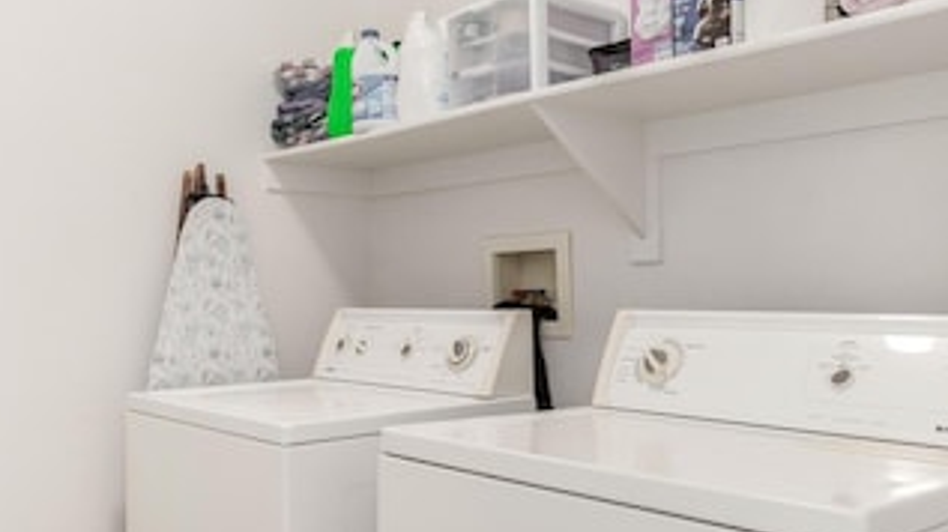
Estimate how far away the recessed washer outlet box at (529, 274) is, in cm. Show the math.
Opposite edges: (547, 231), (548, 336)
Actual span ~ 25.8 cm
Apparent span = sqrt((548 - 547)**2 + (336 - 231)**2) = 105 px
Focal length ~ 860 px
Depth = focal length * actual span / apparent span = 860 * 25.8 / 105 = 211.3 cm
